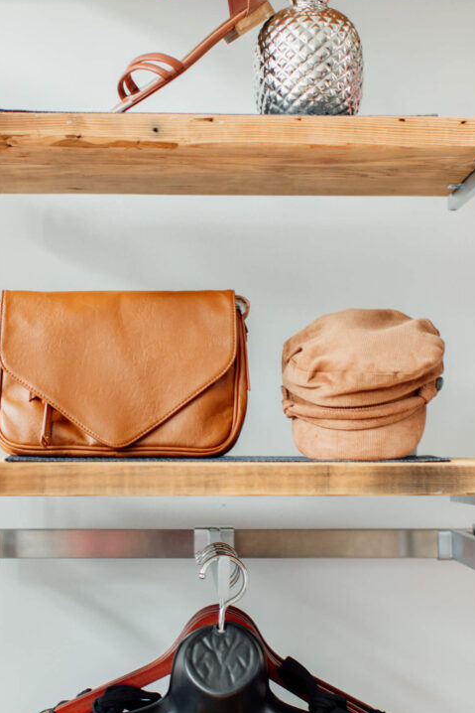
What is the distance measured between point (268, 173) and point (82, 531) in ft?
1.92

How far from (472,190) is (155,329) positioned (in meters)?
0.52

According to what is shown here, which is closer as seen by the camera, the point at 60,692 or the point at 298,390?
the point at 298,390

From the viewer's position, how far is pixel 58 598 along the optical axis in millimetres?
1281

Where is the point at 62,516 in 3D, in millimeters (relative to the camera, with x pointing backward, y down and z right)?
(-1283, 257, -280)

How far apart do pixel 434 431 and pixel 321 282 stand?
306mm

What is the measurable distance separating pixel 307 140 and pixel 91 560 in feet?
2.42

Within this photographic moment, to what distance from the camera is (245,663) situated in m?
0.89

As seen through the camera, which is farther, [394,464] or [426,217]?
[426,217]

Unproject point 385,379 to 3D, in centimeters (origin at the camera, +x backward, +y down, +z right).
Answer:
(-95, 3, 17)

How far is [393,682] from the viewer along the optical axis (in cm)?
129

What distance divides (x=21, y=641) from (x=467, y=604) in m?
0.73

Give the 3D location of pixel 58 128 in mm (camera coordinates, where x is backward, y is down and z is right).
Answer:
(-953, -267, -211)

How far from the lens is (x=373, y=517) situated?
1.31 metres

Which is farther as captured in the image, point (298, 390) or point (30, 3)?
point (30, 3)

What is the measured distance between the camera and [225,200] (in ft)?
4.38

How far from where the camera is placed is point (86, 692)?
101 cm

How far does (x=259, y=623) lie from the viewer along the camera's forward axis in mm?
1285

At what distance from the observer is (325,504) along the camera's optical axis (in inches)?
51.4

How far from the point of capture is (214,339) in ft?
3.35

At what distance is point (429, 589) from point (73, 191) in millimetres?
852
